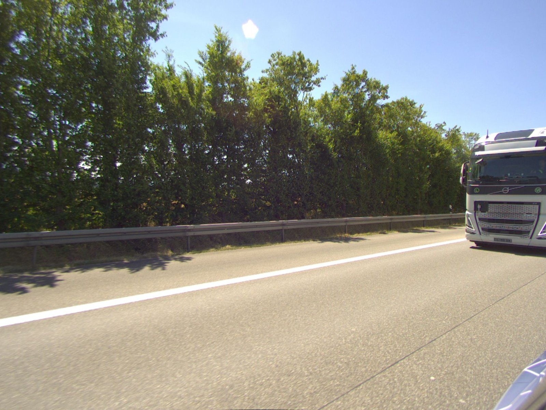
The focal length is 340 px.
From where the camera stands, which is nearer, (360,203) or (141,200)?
(141,200)

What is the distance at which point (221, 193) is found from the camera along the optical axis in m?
17.0

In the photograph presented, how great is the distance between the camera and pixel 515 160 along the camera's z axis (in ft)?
40.2

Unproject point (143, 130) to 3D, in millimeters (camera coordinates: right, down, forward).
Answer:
(-4725, -2620, 12180)

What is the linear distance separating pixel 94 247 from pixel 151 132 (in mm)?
4744

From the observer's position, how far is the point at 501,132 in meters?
11.7

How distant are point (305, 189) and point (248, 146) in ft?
12.3

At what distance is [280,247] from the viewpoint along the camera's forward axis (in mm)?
10832

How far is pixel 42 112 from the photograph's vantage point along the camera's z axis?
9994 mm

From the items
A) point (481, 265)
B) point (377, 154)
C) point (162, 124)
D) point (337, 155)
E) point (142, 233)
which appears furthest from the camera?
point (377, 154)

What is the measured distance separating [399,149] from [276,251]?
51.1ft

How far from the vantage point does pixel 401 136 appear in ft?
78.9

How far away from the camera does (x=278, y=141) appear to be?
1608cm

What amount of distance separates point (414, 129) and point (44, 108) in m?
23.2

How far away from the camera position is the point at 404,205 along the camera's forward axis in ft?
81.0

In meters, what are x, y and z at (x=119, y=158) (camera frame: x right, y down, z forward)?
(-5.27, -1.54, 11.47)

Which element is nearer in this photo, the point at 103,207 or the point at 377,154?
the point at 103,207

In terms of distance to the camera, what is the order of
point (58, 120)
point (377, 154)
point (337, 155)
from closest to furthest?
point (58, 120) → point (337, 155) → point (377, 154)

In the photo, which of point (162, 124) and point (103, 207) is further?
point (162, 124)

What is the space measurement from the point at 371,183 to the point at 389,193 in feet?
8.37

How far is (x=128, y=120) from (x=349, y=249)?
8.26m

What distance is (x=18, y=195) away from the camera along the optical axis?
1150cm

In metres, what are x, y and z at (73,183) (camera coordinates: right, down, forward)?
(-6.32, -0.66, 10.57)
